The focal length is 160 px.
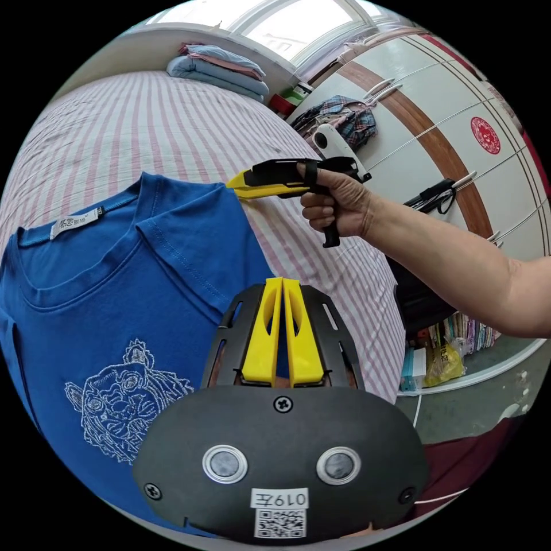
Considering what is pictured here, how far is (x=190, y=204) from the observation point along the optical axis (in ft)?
0.591

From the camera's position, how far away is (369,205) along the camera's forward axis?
18.9 cm

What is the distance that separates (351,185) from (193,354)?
270mm

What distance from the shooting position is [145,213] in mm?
141

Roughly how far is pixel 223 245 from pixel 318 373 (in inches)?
6.83

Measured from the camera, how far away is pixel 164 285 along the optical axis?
139 millimetres

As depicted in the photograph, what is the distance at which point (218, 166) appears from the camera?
0.248m

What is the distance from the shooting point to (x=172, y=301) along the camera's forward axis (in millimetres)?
140

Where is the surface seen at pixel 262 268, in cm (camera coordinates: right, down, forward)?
(-1.9, -1.3, 20.6)

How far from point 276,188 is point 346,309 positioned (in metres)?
0.265

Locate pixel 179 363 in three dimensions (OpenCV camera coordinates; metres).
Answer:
(-0.091, 0.079, 0.122)

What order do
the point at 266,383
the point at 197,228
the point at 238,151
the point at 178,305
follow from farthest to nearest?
1. the point at 238,151
2. the point at 197,228
3. the point at 178,305
4. the point at 266,383

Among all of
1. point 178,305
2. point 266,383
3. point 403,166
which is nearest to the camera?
point 266,383

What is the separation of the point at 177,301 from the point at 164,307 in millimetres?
15

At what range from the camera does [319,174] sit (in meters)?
0.182

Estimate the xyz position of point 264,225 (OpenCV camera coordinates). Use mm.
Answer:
(-21, -89, 263)

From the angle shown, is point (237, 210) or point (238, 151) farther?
point (238, 151)

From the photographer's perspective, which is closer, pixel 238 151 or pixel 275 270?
pixel 275 270

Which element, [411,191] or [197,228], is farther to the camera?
[411,191]

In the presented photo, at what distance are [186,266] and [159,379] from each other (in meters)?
0.117

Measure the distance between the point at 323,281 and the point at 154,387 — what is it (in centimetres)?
29.9

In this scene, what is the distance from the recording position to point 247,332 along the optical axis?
7.9 cm

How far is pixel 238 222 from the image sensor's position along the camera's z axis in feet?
0.691
